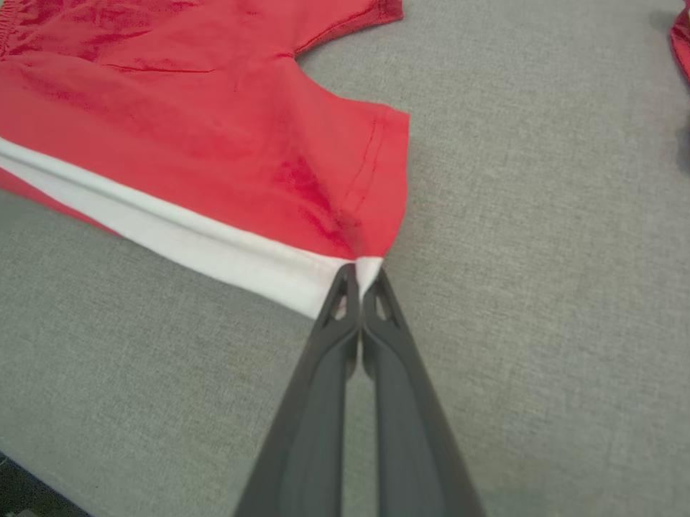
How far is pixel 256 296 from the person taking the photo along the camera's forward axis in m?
0.191

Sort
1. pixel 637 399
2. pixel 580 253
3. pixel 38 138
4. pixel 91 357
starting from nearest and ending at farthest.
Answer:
pixel 637 399 < pixel 580 253 < pixel 91 357 < pixel 38 138

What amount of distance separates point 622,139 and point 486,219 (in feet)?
0.338

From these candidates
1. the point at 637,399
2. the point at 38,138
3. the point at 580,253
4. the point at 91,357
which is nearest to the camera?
the point at 637,399

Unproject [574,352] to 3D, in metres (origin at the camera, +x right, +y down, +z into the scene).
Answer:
(0.108, 0.044, 0.159)

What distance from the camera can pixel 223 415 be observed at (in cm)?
17.4

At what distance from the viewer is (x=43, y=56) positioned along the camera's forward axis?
251mm

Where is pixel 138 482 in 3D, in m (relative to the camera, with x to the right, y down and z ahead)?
(-0.097, 0.105, 0.167)

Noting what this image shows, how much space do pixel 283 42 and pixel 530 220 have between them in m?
0.205

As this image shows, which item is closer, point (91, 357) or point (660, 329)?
point (660, 329)

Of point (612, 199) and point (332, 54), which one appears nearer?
point (612, 199)

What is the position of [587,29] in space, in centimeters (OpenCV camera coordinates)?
(18.0, -17.0, 24.5)

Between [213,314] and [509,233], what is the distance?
0.163 m

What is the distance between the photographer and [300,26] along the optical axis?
0.255 meters

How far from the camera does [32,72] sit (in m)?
0.239

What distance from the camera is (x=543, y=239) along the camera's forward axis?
17.9 cm

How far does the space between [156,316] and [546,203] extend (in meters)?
0.221

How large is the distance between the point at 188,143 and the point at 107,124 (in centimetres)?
6.0

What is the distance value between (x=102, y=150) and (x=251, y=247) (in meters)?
0.122

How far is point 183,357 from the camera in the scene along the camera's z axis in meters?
0.187

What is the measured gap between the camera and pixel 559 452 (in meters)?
0.147

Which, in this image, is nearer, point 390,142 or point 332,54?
point 390,142

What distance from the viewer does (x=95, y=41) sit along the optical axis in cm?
26.7
